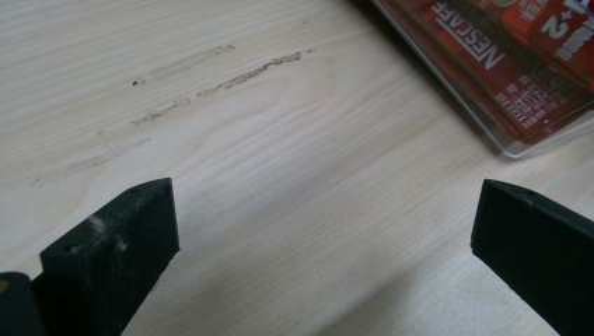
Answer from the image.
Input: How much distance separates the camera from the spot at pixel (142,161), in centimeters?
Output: 13.2 centimeters
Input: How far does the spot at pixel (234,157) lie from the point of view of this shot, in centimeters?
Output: 13.6 centimeters
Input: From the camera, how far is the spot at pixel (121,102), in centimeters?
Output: 14.6 centimeters
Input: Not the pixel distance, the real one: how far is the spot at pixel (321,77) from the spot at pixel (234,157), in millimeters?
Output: 65 millimeters
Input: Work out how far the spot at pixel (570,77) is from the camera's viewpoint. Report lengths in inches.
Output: 4.2 inches
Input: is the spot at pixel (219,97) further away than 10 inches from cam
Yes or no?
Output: no
